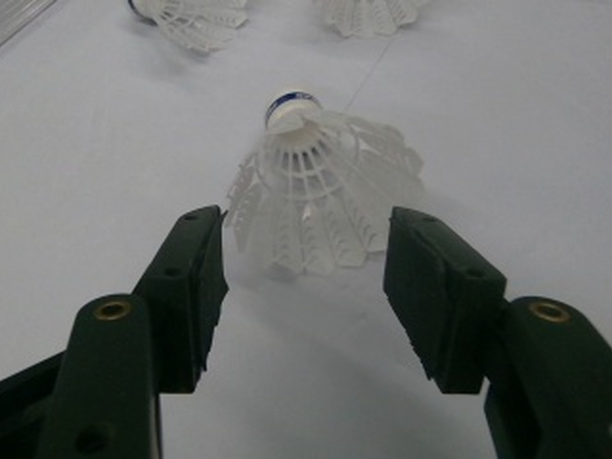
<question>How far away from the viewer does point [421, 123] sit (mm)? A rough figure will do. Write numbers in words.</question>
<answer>One hundred eighty-eight millimetres.</answer>
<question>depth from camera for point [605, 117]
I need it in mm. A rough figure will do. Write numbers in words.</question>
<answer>One hundred eighty millimetres.</answer>
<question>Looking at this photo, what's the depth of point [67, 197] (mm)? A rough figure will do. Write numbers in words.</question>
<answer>One hundred eighty-nine millimetres.</answer>
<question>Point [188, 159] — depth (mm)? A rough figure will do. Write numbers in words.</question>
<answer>One hundred ninety-three millimetres.</answer>
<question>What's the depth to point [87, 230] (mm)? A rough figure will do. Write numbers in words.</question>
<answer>One hundred seventy-eight millimetres.</answer>
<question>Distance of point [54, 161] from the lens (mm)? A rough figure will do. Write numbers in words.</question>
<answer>Two hundred three millimetres.</answer>
